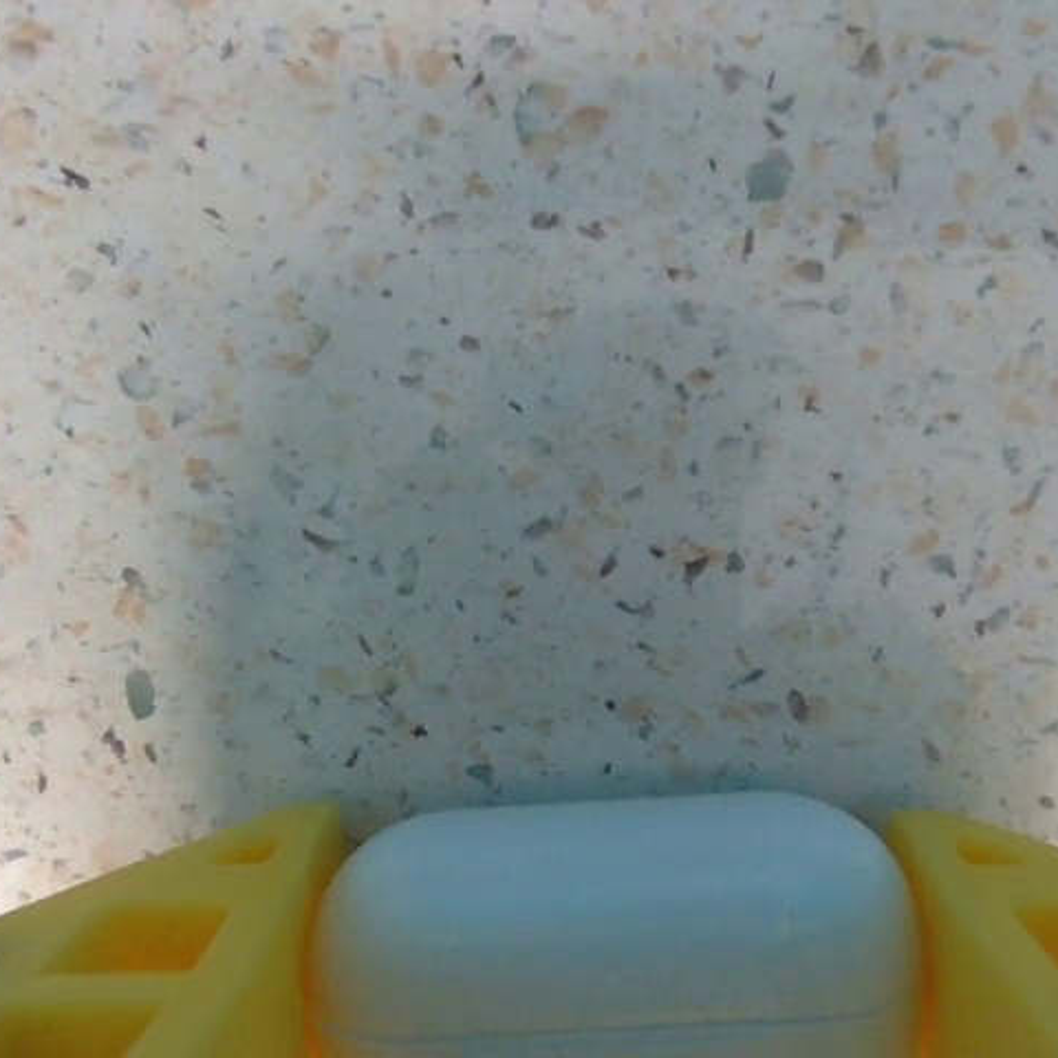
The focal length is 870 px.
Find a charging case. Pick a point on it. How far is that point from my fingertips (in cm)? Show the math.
Where the fingertips would meet: pixel (619, 858), depth ~ 9.3 cm
Charging case: pixel (616, 926), depth ~ 7.2 cm
Forward = object depth - fingertip depth = 7.2 - 9.3 = -2.1 cm
Right of the fingertips ~ -0.1 cm
Down from the fingertips ~ -0.2 cm
Straight-line distance = sqrt(forward**2 + right**2 + down**2) = sqrt((-2.1)**2 + (-0.1)**2 + (-0.2)**2) = 2.1 cm
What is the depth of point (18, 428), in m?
0.089
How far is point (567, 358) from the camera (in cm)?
8.8
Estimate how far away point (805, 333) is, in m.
0.087
